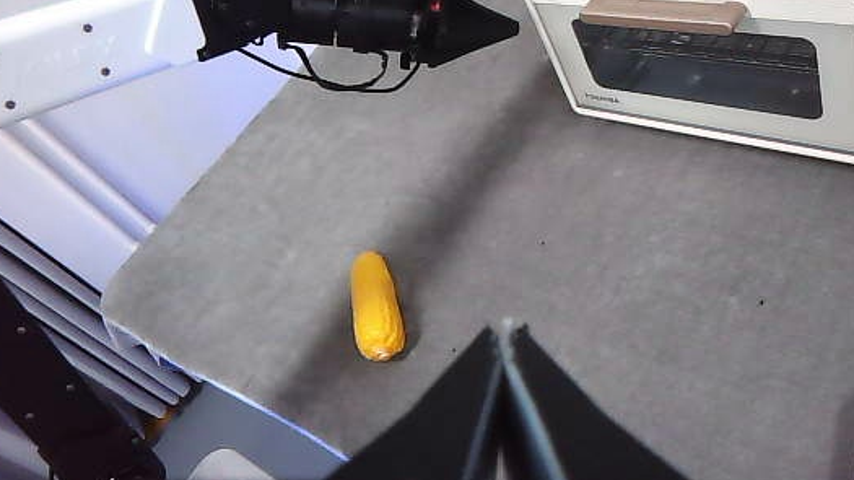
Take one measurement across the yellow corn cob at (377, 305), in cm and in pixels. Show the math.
Actual size: about 4.3 cm
Endpoints: (353, 309), (398, 303)
Size in the image = sqrt((398 - 353)^2 + (309 - 303)^2) = 45 px
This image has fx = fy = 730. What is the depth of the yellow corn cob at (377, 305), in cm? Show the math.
Distance = focal length * actual size / size in the image = 730 * 4.3 / 45 = 69.8 cm
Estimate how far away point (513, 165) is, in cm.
80.6
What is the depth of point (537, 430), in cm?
9.3
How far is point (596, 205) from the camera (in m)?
0.727
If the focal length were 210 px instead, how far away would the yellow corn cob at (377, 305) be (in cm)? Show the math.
Distance = focal length * actual size / size in the image = 210 * 4.3 / 45 = 20.1 cm
